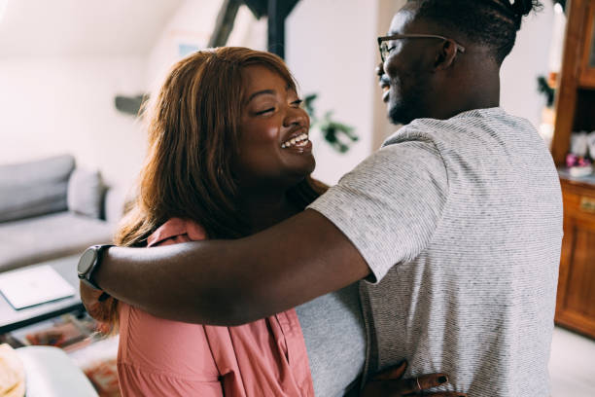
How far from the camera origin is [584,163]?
2.60 meters

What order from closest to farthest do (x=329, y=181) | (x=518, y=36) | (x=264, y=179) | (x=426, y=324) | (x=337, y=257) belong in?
(x=337, y=257) < (x=426, y=324) < (x=264, y=179) < (x=518, y=36) < (x=329, y=181)

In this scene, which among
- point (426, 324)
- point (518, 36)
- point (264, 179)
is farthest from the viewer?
point (518, 36)

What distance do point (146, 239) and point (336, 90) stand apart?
9.88 feet

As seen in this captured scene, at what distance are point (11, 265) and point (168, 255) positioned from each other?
285cm

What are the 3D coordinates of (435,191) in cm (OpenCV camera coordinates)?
(17, -1, 61)

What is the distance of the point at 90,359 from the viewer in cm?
228

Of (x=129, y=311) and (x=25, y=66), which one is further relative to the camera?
(x=25, y=66)

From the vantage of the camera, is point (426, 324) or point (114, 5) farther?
point (114, 5)

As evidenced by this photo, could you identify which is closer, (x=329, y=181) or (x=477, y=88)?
(x=477, y=88)

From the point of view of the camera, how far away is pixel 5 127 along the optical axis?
3.39 meters

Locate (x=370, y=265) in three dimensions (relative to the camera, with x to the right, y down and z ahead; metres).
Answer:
(0.09, 0.08, 0.58)

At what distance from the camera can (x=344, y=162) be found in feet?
12.6

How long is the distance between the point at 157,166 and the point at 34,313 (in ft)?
5.05

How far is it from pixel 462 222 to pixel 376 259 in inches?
5.7

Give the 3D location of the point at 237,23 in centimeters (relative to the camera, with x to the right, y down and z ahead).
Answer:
(-54, -157, 434)

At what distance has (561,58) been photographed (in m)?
2.56

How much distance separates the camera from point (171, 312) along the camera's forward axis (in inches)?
25.1

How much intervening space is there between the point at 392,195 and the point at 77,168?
12.1ft

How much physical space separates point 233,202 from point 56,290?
66.8 inches

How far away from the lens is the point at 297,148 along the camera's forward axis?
971 millimetres

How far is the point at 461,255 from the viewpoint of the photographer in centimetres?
67

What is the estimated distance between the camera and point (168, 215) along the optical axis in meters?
0.92
